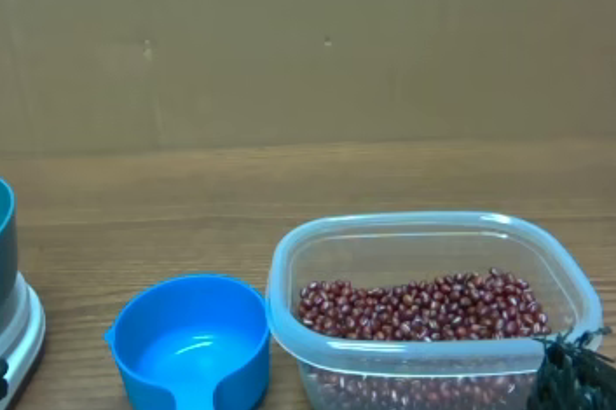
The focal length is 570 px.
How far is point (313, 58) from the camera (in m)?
0.588
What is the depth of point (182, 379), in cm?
32.7
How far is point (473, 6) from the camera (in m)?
0.555
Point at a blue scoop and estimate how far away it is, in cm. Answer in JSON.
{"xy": [189, 332], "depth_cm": 35.1}
